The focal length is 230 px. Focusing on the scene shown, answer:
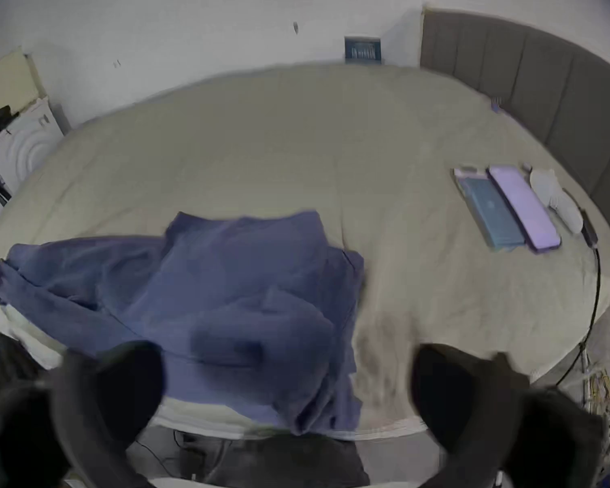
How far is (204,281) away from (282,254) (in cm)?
8.1

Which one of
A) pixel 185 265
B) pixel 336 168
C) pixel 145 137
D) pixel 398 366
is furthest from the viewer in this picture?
pixel 145 137

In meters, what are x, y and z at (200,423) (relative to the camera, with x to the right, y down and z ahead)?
(-0.082, 0.149, 0.139)

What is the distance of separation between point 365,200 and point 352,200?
1.6 cm

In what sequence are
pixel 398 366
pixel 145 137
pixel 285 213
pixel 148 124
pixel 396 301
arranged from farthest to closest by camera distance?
1. pixel 148 124
2. pixel 145 137
3. pixel 285 213
4. pixel 396 301
5. pixel 398 366

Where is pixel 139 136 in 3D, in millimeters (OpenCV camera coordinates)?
(-430, -278, 453)

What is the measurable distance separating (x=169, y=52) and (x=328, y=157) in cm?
113.8

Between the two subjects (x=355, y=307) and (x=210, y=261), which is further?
(x=210, y=261)

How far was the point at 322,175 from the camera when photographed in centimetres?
29.1

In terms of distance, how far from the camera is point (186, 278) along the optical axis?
8.24 inches

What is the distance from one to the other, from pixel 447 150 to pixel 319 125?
0.754 feet

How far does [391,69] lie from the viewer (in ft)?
2.259

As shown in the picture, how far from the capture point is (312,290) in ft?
0.661

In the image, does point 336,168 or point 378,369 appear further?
point 336,168

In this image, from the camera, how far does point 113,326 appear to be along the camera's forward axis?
7.09 inches

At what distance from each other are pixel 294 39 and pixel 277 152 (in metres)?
0.903

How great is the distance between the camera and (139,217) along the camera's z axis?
26.5 centimetres

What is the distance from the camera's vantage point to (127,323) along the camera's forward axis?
0.604 feet

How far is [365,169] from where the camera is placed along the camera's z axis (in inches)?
11.66

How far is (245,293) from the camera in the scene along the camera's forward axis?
202 millimetres

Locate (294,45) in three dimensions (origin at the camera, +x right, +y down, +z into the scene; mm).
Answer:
(-31, -907, 798)

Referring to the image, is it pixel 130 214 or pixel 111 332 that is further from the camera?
pixel 130 214

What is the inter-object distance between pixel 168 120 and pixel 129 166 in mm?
232
